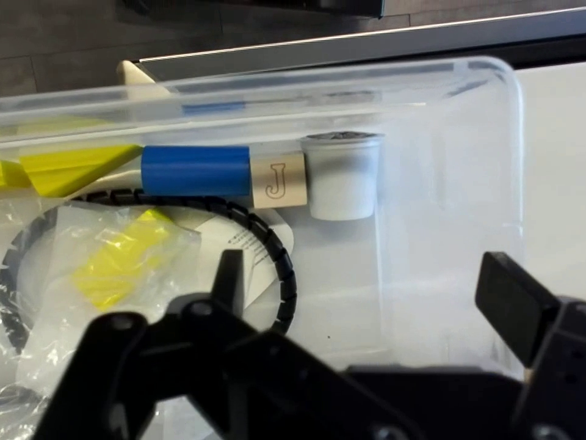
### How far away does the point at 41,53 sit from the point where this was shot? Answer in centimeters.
110.3 centimeters

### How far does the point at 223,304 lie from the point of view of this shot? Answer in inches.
4.8 inches

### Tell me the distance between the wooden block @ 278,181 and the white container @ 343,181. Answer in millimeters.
40 millimeters

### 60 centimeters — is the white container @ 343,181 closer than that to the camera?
yes

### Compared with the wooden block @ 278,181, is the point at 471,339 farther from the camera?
yes

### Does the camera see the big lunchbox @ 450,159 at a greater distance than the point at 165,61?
no

